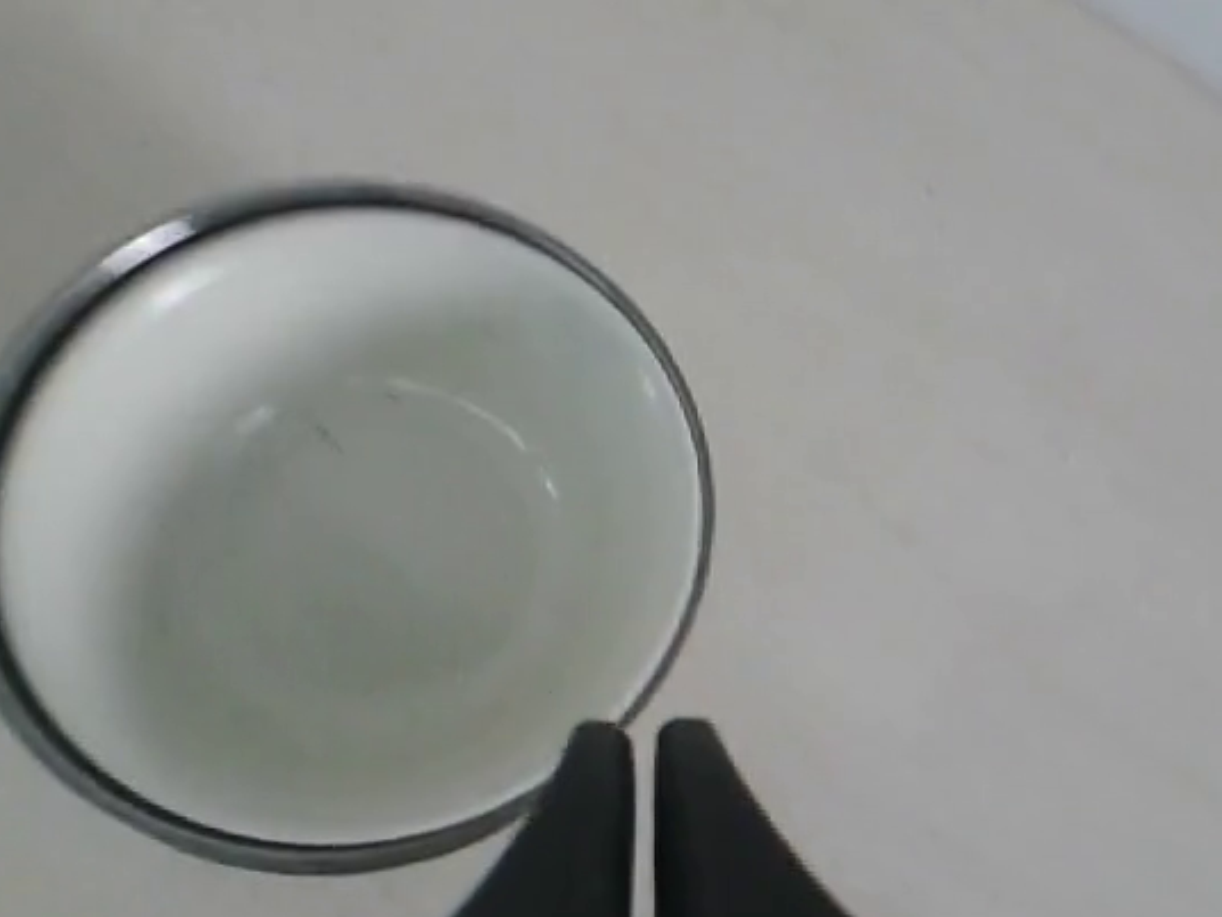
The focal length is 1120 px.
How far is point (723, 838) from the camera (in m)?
0.09
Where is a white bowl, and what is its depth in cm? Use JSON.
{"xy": [333, 518], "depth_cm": 26.2}
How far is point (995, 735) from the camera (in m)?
0.30
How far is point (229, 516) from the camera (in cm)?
25.3
